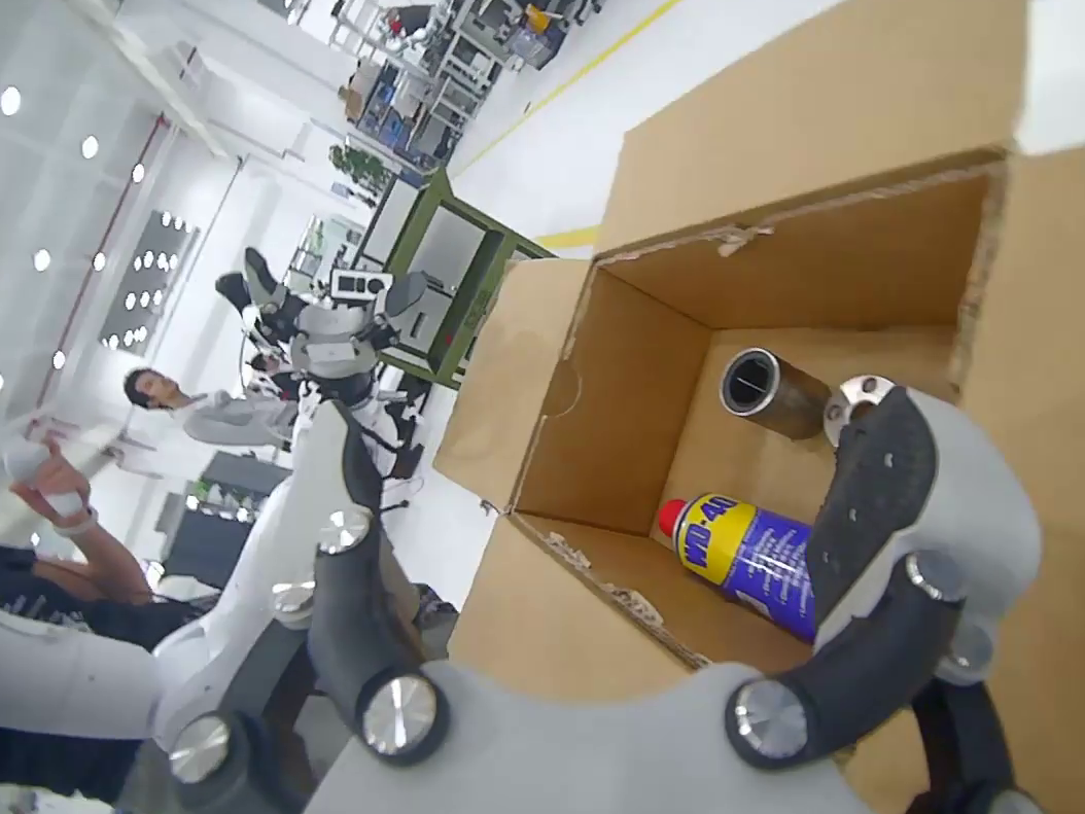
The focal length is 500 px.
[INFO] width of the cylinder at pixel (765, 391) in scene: 1.9 in
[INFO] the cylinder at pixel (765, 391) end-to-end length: 3.0 in
